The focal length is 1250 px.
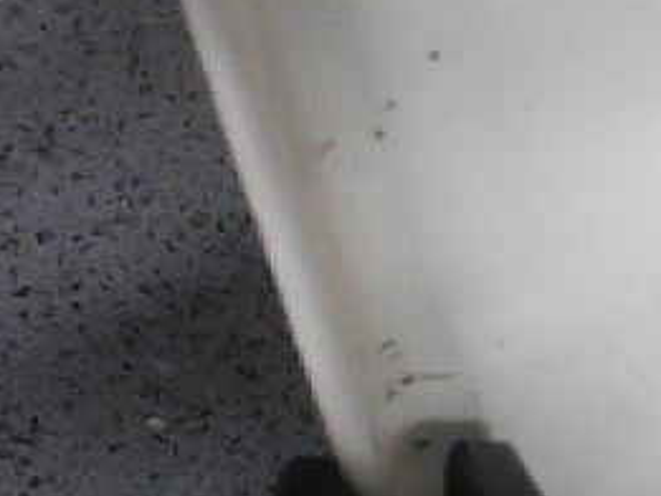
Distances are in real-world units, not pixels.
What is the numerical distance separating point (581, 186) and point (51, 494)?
14.2cm

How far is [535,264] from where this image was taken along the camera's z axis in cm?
13.2

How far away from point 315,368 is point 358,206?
0.019 metres

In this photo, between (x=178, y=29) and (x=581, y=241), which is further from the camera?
(x=178, y=29)

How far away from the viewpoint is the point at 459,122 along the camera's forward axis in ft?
0.425

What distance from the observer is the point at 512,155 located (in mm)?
130

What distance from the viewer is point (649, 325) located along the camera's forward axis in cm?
13.3

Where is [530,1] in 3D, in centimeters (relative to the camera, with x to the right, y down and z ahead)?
(2.1, -2.6, 12.8)

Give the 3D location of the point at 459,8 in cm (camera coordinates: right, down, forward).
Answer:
(1.3, -2.5, 12.8)

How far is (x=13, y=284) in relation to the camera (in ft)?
0.782

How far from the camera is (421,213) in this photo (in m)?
0.131

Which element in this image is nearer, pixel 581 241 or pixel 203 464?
pixel 581 241

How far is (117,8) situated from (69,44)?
0.011 meters

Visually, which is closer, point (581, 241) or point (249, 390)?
point (581, 241)

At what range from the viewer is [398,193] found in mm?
131

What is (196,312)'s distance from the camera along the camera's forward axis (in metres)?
0.239

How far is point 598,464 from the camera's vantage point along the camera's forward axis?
0.444 ft

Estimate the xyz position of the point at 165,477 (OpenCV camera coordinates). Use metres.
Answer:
(-0.031, 0.043, 0.238)

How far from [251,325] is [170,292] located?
0.017 m

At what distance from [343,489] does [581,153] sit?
1.85 inches

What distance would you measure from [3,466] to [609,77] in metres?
0.151
